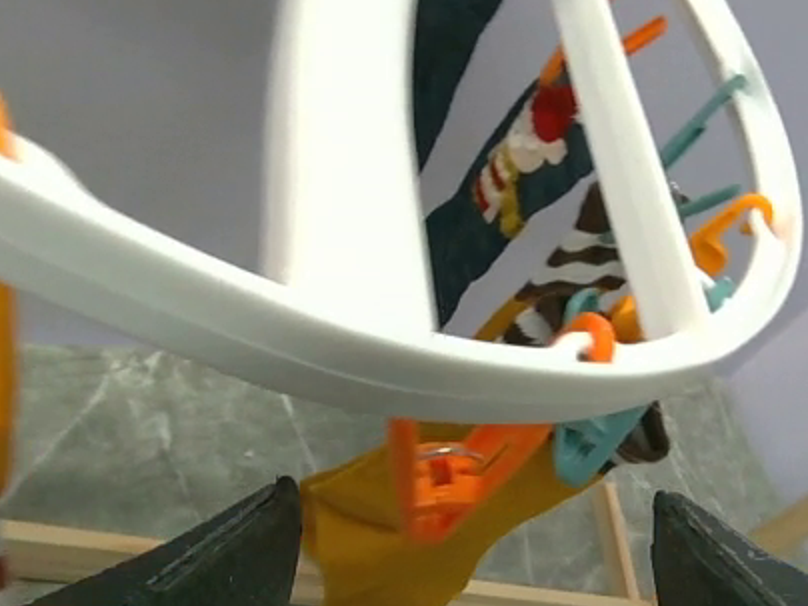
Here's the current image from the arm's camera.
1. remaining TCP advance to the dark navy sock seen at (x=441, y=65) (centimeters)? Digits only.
25.3
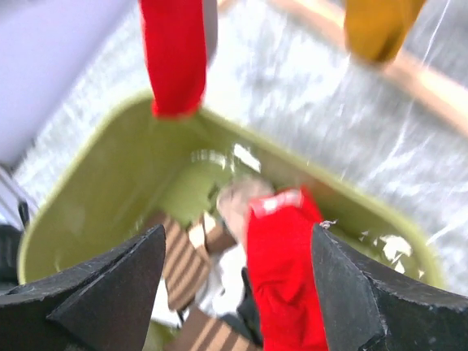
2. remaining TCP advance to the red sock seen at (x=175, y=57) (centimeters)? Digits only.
19.5
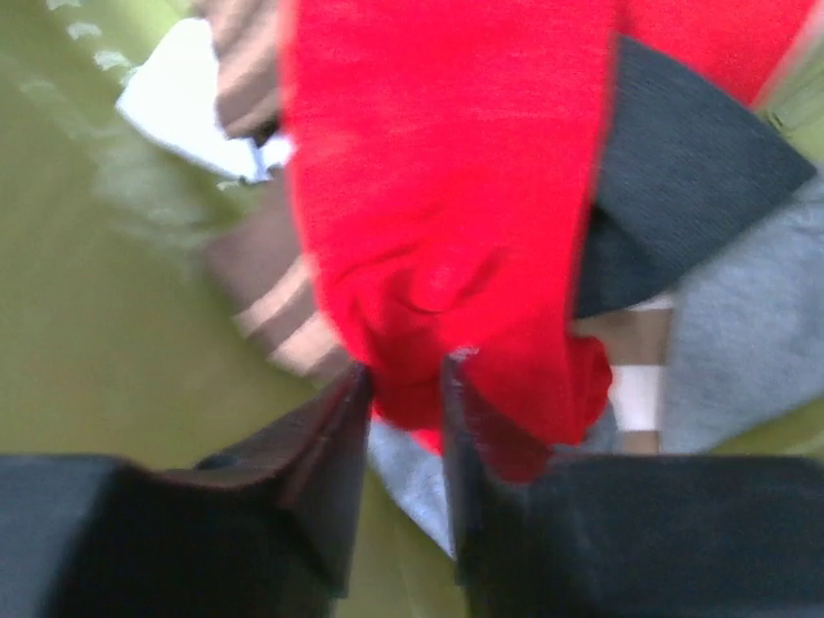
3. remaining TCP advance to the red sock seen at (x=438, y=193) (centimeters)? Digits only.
1.6
